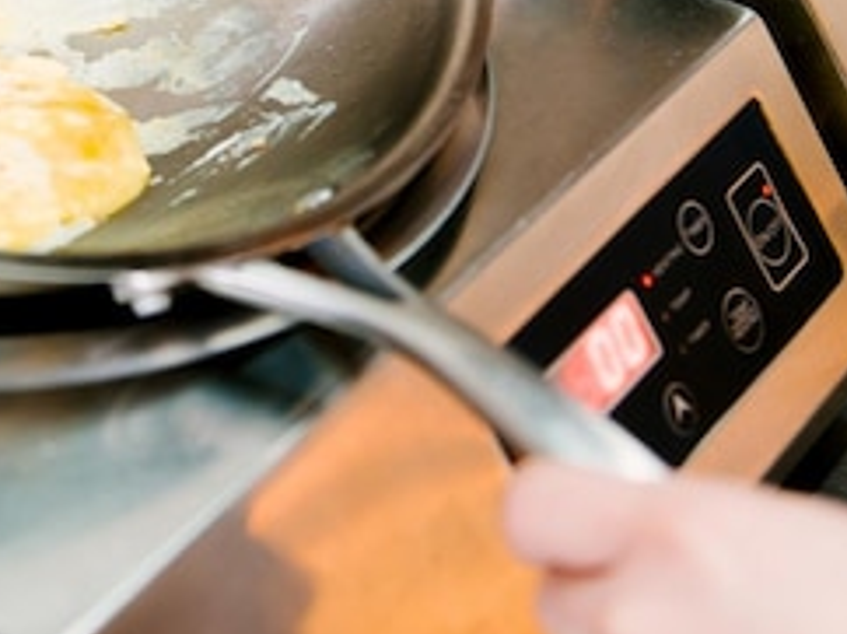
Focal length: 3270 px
Work out how far the pan handle @ (435, 352) is from the camera's viewpoint. Answer in m. -> 0.726 meters.
Let me know the depth of the black plastic control panel @ (691, 292). Answer in m. -> 0.888 meters.
How far away does the spot at (551, 236) sit from the point where this was shot in m? -> 0.854 meters.
How far away from the viewer does the spot at (575, 134) sit in m? -> 0.882 meters.
Is the spot at (313, 467) less than 1 meter from the camera? -> Yes.
What's the distance to the spot at (148, 33) from the camera position in m? -> 0.894 meters.
